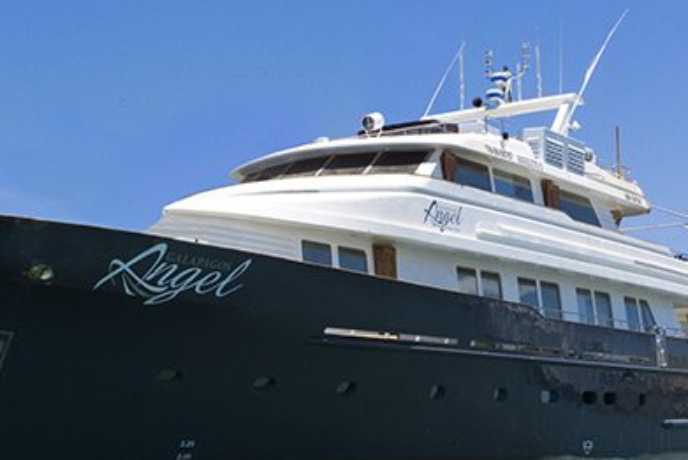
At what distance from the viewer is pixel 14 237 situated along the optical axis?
1055 cm

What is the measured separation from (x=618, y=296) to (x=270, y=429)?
354 inches

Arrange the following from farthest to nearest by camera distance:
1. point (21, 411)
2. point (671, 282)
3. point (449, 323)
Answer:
point (671, 282), point (449, 323), point (21, 411)

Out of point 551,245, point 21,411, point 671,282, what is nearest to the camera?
point 21,411

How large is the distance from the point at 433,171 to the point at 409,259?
1.60 metres

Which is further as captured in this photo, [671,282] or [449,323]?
[671,282]

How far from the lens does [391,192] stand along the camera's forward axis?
14931 millimetres

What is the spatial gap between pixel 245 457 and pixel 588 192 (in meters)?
9.64

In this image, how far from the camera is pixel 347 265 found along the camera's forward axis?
14.5 m

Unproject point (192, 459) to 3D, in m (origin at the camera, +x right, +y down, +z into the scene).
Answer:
(-1.81, 2.74, 12.23)

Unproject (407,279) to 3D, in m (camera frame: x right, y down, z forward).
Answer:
(0.91, 0.71, 15.04)

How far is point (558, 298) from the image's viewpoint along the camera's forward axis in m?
17.6

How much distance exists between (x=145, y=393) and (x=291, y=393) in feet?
6.24

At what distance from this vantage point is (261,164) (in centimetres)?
1736

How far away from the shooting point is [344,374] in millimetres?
13054

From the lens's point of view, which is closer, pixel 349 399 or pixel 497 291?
pixel 349 399

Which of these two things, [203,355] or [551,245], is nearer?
[203,355]

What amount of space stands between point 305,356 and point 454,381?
278cm

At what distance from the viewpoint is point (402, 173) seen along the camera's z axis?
15.7 meters

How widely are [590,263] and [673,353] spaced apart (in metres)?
3.35

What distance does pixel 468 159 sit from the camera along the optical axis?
660 inches

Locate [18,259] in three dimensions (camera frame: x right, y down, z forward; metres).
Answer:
(-3.42, 0.31, 10.62)

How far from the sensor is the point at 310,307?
12.5 meters
